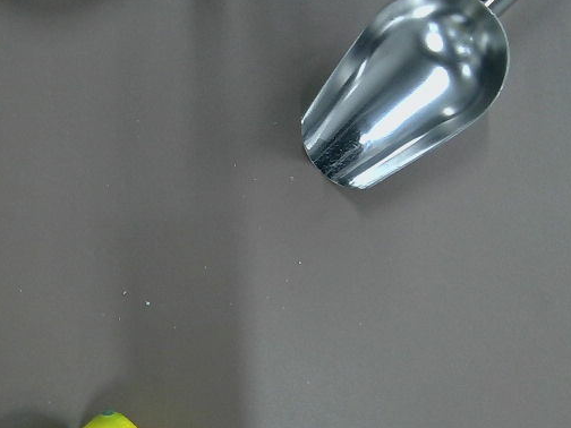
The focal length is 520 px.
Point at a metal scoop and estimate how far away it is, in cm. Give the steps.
Location: (406, 80)
Edge pixels: (391, 3), (495, 97)
Size in pixels = sqrt((495 - 391)^2 + (97 - 3)^2) = 140 px
Physical size ≈ 9.5 cm
Depth = focal length * physical size / size in pixels = 520 * 9.5 / 140 = 35.3 cm
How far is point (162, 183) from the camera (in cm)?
40.1
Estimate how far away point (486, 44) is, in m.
0.352
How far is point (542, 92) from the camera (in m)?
0.380
